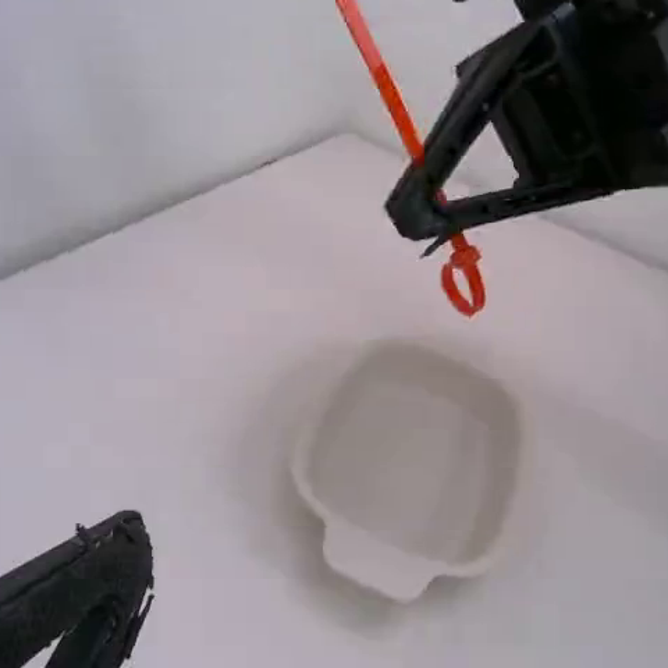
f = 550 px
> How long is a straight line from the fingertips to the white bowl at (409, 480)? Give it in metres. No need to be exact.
0.29 metres
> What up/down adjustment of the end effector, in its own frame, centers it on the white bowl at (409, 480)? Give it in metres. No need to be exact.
0.18 metres down
